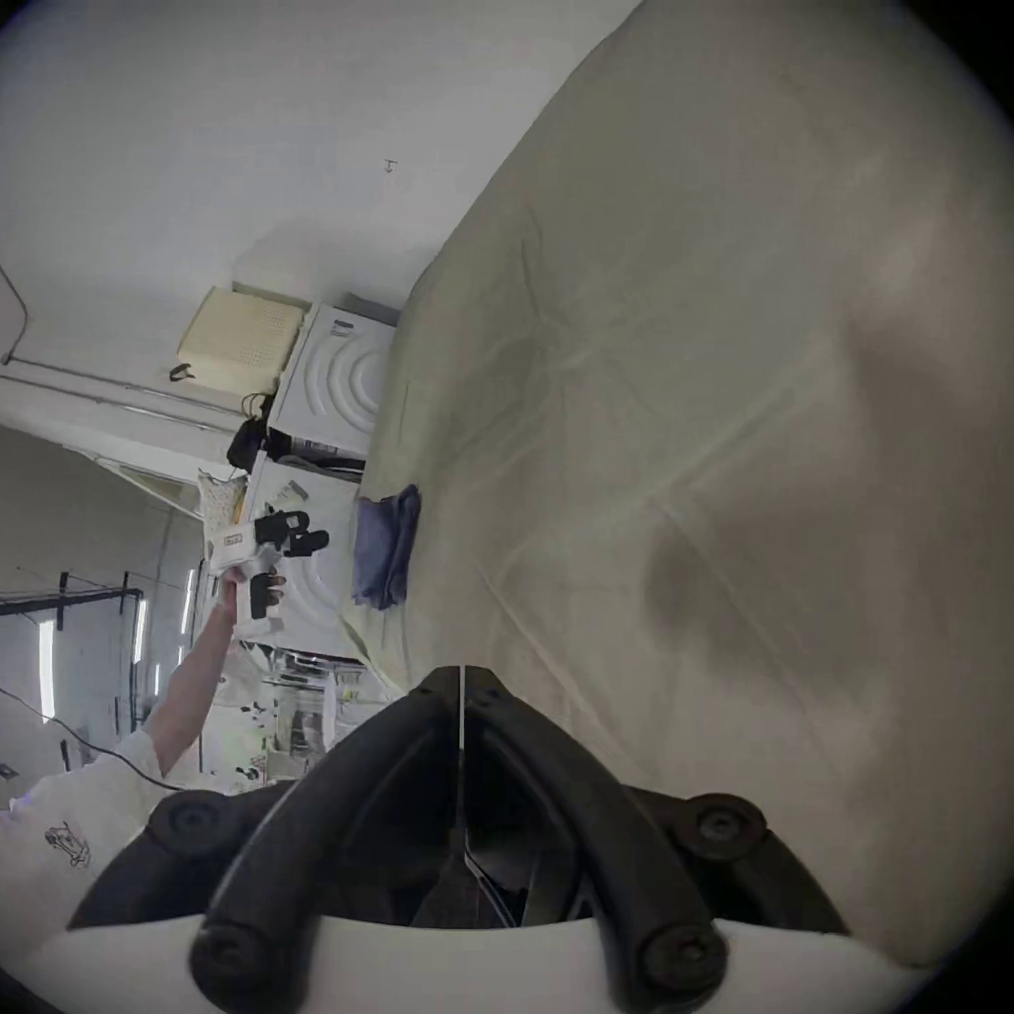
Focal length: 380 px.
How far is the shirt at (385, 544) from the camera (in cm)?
53.2
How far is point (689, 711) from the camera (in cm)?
11.6
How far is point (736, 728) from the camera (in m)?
0.096
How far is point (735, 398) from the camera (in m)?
0.127
